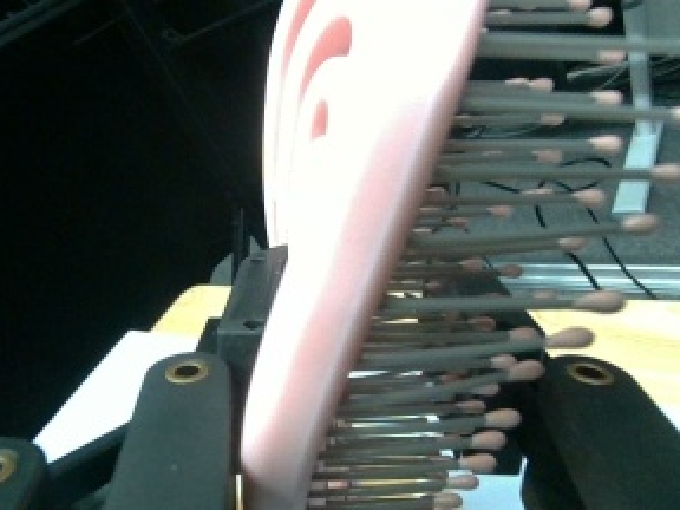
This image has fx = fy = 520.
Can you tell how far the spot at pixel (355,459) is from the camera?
7.5 cm

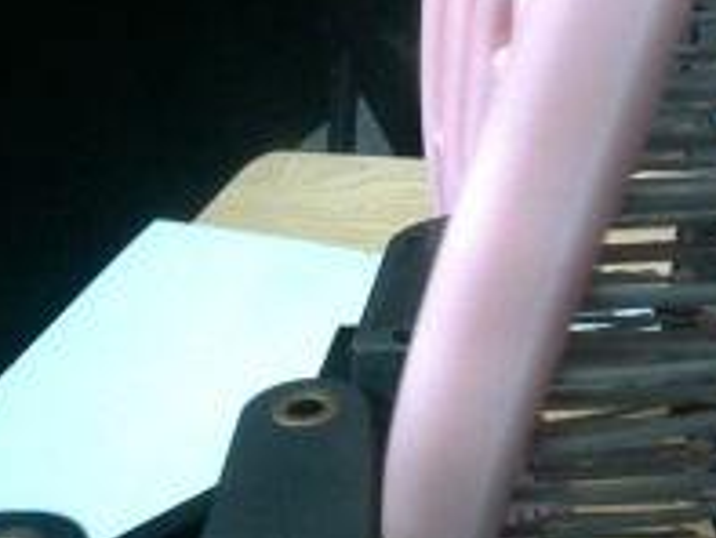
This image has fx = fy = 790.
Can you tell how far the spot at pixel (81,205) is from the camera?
121.0 cm

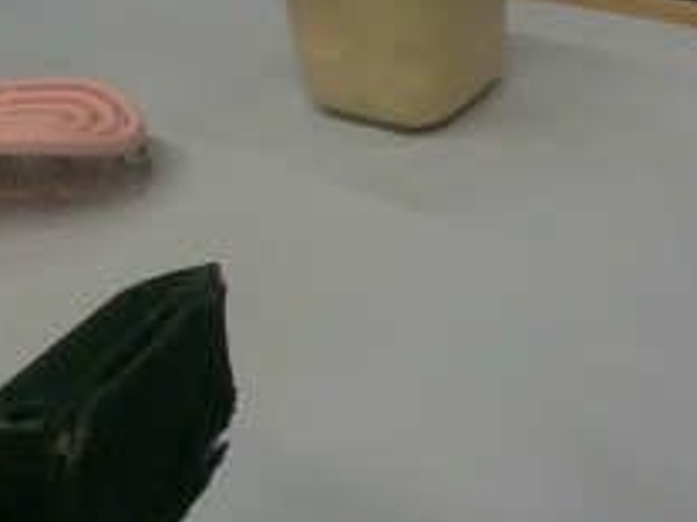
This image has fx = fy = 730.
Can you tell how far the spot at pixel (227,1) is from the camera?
51.9 cm

